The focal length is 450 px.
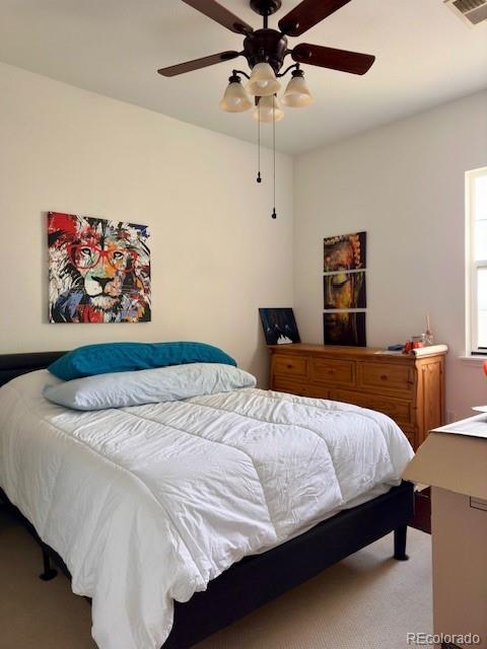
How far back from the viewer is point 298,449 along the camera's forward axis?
5.69 feet

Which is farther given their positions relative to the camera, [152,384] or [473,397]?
[473,397]

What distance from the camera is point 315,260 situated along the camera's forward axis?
4.46 meters

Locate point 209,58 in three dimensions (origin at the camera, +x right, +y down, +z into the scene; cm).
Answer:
(-16, -127, 213)

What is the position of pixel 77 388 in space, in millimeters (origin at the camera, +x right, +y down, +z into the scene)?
(-837, 325, 2260)

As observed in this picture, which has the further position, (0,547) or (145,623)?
(0,547)

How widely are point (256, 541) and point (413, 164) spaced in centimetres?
327

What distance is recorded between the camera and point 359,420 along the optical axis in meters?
2.08

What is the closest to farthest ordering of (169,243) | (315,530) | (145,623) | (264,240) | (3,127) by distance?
1. (145,623)
2. (315,530)
3. (3,127)
4. (169,243)
5. (264,240)

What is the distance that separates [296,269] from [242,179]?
1.06 metres

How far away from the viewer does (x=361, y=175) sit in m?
4.03

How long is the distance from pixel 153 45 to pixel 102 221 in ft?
3.93

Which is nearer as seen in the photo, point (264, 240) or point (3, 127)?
point (3, 127)

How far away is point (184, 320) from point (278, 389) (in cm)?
113

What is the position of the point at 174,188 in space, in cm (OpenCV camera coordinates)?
(-57, -112, 369)

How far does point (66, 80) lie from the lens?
120 inches

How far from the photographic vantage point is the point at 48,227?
9.87ft

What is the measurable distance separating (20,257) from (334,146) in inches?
116

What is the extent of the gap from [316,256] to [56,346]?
8.44 feet

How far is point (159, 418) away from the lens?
7.04 feet

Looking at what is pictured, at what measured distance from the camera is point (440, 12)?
92.6 inches

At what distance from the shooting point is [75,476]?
1606 mm

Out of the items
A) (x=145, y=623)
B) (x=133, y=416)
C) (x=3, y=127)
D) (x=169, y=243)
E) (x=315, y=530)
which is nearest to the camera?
(x=145, y=623)
